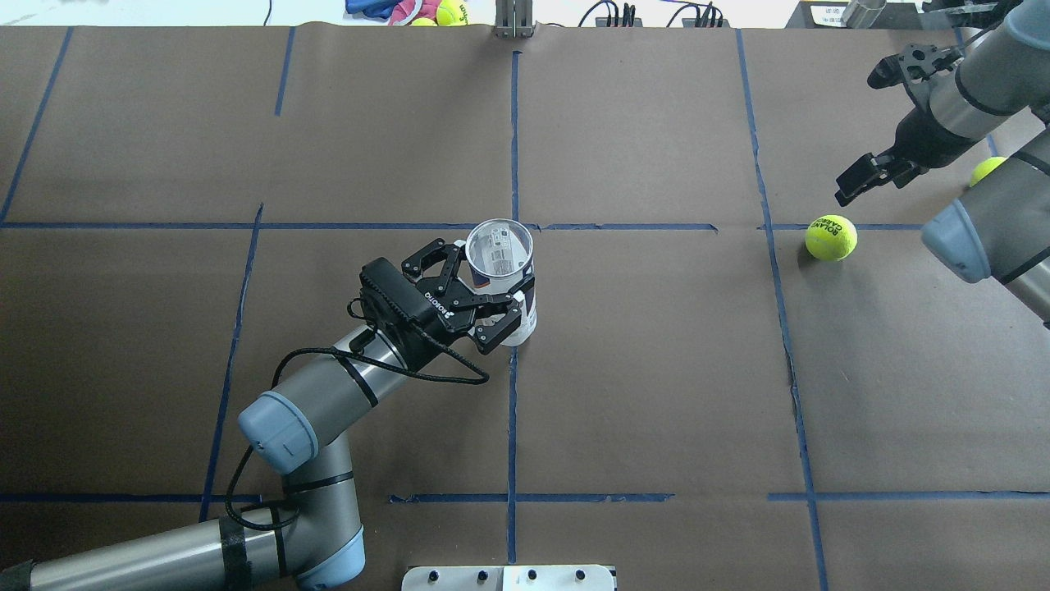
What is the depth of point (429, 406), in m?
0.797
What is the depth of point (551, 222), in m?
0.898
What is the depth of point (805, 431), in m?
0.788
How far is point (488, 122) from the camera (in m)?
0.969
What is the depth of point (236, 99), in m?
0.977
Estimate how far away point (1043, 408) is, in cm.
80.3
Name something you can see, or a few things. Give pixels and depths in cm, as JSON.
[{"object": "aluminium frame post", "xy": [513, 17], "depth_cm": 99.1}, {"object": "metal cup", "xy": [859, 14], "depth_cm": 108.1}, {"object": "black cable connectors", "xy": [709, 16], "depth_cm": 112.2}, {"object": "spare tennis balls on desk", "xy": [449, 12], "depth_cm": 111.3}, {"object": "pink cloth", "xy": [429, 8], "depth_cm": 115.4}, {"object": "blue cloth", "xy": [374, 10], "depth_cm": 117.7}]
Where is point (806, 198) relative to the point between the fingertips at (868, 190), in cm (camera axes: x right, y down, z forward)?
-1.8, -1.3, 13.7
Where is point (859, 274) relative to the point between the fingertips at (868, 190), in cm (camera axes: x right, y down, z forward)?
3.5, 11.2, 8.3
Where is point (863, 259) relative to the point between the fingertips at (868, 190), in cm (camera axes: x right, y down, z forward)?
5.2, 8.8, 10.1
